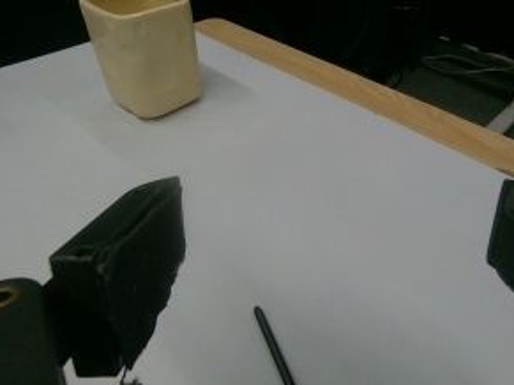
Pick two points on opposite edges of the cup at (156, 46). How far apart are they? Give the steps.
Real size ~ 10.1 cm
Edges: (97, 61), (195, 37)
Size in pixels = sqrt((195 - 97)**2 + (61 - 37)**2) = 101 px
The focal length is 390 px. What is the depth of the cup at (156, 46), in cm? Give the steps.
Distance from the camera = focal length * real size / size in pixels = 390 * 10.1 / 101 = 39.0 cm
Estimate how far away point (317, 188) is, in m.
0.34
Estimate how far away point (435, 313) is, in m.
0.26
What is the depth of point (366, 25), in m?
1.55
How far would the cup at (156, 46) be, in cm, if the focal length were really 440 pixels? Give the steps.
Distance from the camera = focal length * real size / size in pixels = 440 * 10.1 / 101 = 44.0 cm
